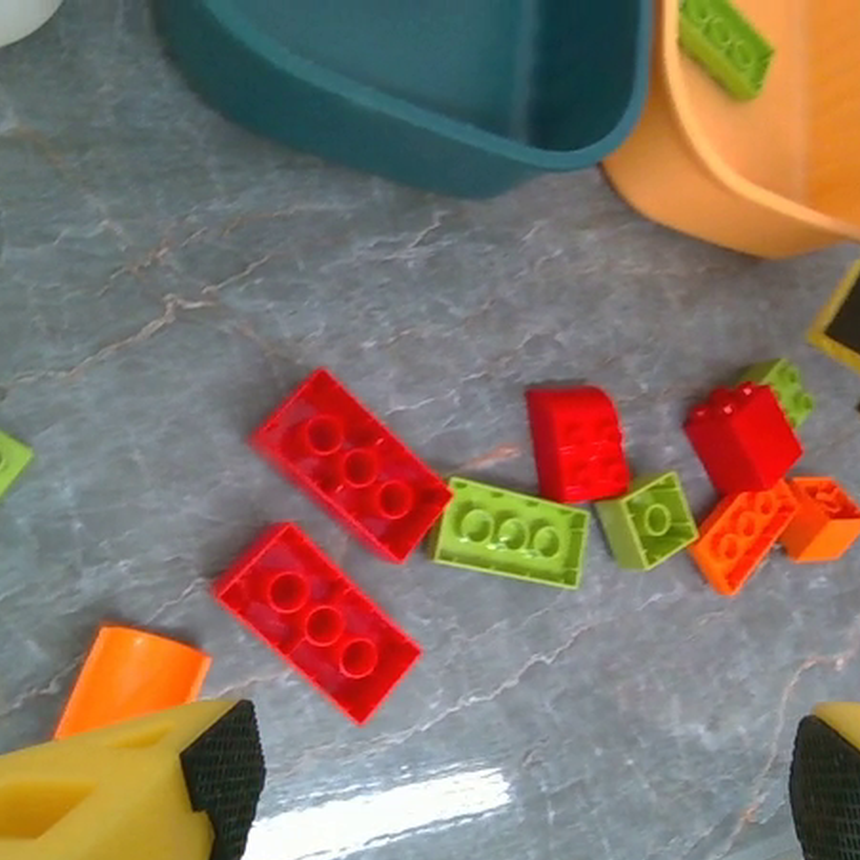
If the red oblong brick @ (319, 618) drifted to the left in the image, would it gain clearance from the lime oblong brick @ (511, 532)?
yes
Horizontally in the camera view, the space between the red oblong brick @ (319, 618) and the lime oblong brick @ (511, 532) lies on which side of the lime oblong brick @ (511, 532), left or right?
left
